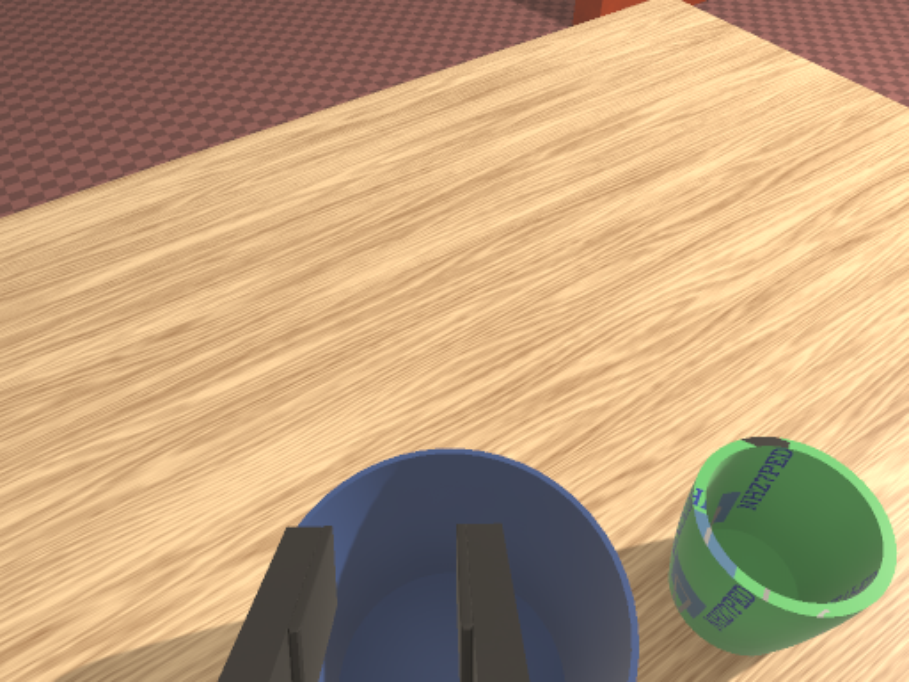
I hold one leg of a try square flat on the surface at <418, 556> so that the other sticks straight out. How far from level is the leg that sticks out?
8 degrees

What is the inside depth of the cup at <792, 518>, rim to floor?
5.1 centimeters

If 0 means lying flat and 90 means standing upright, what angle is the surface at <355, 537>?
85 degrees

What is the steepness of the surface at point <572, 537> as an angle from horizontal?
86 degrees

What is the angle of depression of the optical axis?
49 degrees

